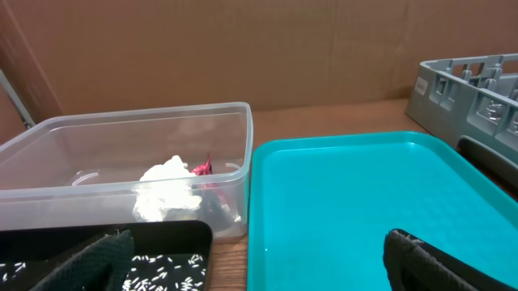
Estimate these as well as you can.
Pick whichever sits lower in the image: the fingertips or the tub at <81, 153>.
The fingertips.
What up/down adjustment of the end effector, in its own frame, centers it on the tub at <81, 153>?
Down 0.128 m.
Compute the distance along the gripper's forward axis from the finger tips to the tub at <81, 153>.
~0.308 m.
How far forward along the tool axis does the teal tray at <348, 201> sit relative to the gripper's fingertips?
~0.201 m.
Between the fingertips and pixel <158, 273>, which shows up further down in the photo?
Pixel <158, 273>.
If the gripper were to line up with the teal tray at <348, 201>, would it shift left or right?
Right.
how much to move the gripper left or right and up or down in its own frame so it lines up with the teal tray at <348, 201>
Right 0.114 m and down 0.139 m.
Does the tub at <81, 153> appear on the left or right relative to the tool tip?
Left.
